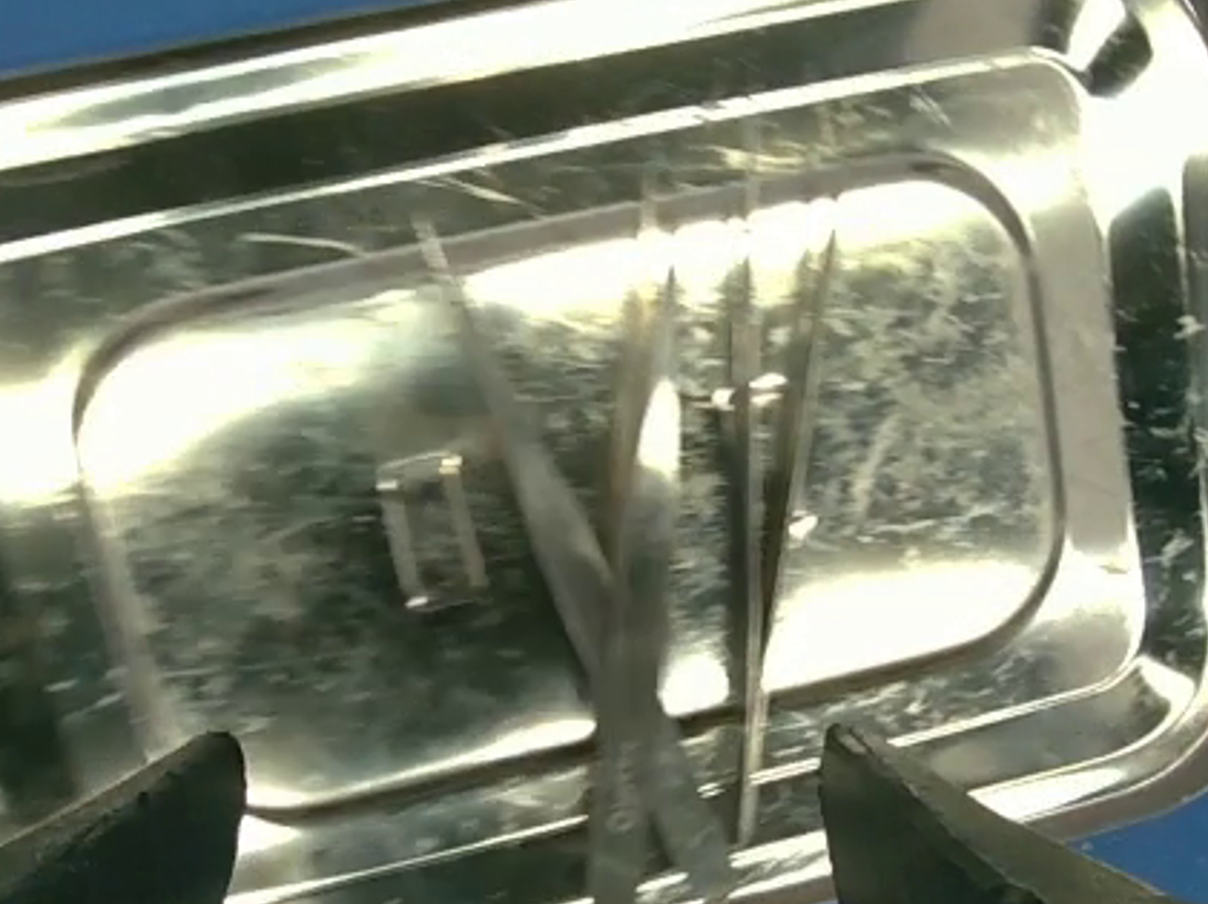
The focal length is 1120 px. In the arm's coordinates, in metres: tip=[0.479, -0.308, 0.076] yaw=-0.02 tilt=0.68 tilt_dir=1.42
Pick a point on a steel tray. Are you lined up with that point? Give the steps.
Steel tray: at (139, 463)
Spot straight below the gripper: (513, 648)
Gap right in the picture ≈ -0.063 m
Gap up in the picture ≈ 0.034 m
Picture right, in the arm's axes = (cos(yaw), sin(yaw)) = (cos(-0.02), sin(-0.02)) = (1.000, -0.020)
Picture up, in the arm's axes = (-sin(yaw), cos(yaw)) = (0.020, 1.000)
Move = gap right × picture right + gap up × picture up = -0.063 × (1.000, -0.020) + 0.034 × (0.020, 1.000) = (-0.062, 0.035) m
Goal = tip + move = (0.479, -0.308) + (-0.062, 0.035) = (0.417, -0.273) m
Length of the move = √((-0.062)² + 0.035²) = 0.071 m
Lined up (within 0.02 m)? 0.071 ≥ 0.02, so no
